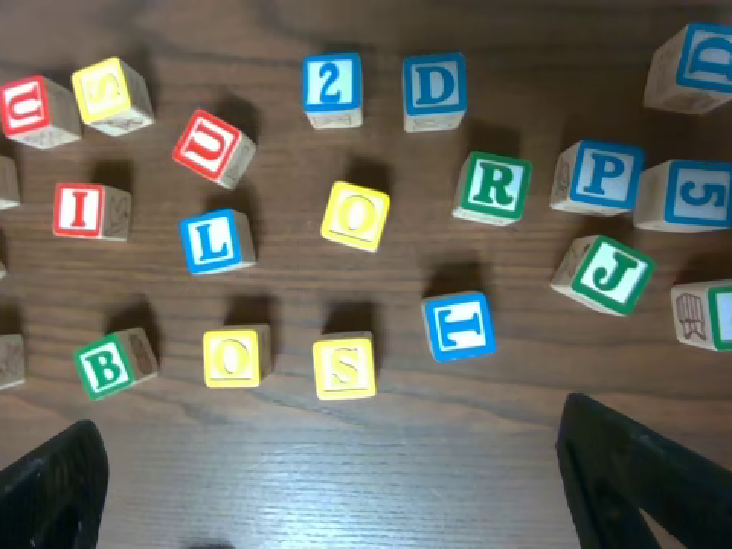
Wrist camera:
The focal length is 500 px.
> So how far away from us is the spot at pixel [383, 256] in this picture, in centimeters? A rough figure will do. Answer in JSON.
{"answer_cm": 28}
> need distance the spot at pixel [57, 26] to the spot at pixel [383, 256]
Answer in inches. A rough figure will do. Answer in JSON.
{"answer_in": 10}
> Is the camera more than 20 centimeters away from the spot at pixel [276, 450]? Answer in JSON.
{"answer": true}
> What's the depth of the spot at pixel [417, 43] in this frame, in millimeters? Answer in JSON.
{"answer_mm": 282}
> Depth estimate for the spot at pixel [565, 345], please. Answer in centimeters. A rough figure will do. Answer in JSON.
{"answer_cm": 28}
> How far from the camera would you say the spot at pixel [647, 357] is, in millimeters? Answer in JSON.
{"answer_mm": 276}
